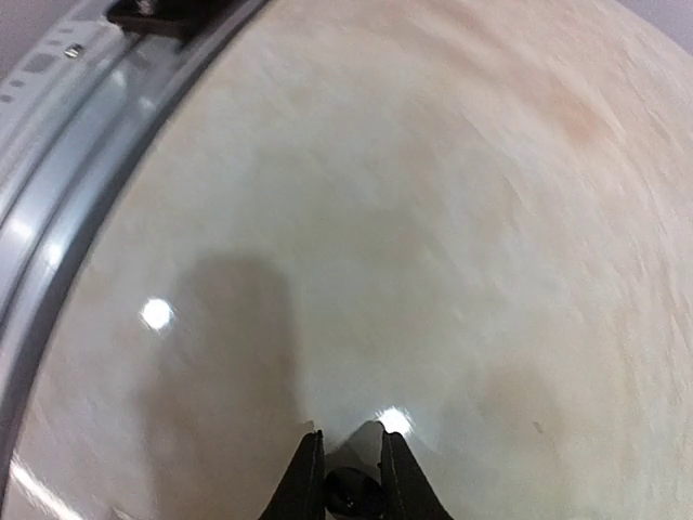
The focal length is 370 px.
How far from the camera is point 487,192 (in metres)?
0.130

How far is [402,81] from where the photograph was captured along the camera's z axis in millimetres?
145

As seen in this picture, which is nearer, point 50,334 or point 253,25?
point 50,334

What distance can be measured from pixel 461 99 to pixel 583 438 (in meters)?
0.143

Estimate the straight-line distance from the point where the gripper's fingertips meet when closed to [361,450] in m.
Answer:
0.006

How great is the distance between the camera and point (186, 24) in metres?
0.140

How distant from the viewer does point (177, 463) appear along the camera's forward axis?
0.298 ft

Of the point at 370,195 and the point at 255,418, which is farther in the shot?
the point at 370,195

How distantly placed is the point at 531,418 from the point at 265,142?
0.437ft

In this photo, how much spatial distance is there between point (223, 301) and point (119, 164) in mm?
72

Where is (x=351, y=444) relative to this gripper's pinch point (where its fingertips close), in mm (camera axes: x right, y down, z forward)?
(0, 1, 5)

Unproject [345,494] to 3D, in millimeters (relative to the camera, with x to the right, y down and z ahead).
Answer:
(-1, 61, 83)

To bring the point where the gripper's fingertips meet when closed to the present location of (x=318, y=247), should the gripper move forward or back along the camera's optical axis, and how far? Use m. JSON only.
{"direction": "forward", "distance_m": 0.024}

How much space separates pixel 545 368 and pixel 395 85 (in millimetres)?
125

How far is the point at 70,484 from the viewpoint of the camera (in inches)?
3.24

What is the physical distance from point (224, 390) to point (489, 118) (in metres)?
0.145

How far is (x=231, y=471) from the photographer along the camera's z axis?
0.092 metres

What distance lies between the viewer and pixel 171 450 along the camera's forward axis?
9.2cm

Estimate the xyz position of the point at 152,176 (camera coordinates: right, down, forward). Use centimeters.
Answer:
(-7.2, -3.0, 12.0)

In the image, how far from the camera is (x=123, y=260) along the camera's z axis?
0.110 metres

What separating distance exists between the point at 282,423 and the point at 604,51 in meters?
0.280

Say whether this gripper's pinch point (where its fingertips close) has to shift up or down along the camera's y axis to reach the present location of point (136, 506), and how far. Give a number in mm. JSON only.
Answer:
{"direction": "down", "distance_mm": 24}

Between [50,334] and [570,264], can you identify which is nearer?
[50,334]

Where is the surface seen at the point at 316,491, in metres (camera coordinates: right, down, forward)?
(-0.007, 0.052, 0.071)

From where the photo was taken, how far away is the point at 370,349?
10.8 centimetres
